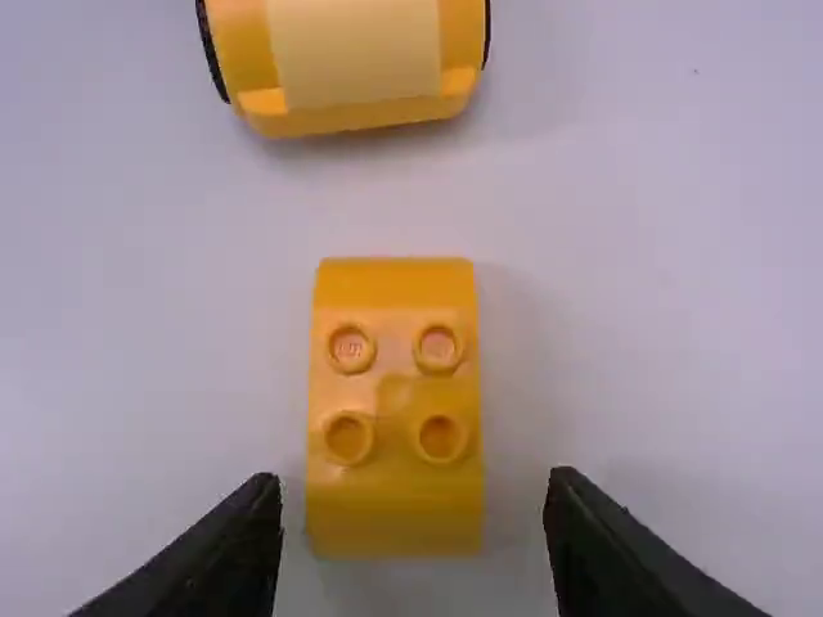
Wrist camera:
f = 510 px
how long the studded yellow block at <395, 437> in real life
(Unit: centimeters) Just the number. 5.4
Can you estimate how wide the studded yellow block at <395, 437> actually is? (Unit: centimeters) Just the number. 2.9
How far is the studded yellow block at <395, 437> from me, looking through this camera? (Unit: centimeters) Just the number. 8.5
